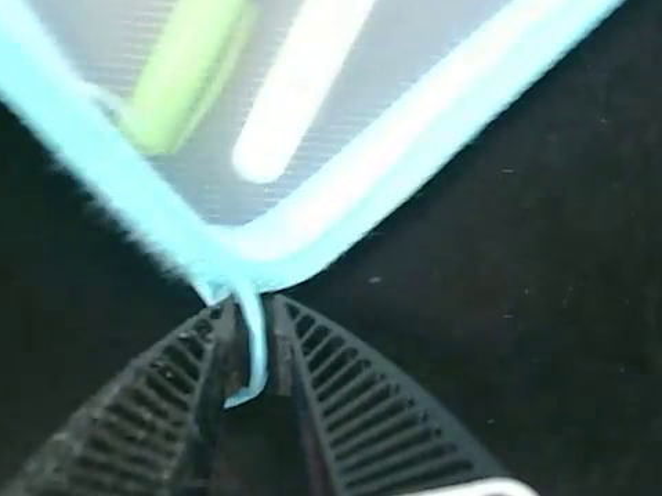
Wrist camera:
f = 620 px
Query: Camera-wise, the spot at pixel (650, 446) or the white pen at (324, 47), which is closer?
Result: white pen at (324, 47)
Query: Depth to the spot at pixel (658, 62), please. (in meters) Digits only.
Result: 0.154
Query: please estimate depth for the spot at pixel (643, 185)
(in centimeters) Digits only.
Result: 15.8
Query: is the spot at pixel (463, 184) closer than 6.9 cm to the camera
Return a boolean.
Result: False
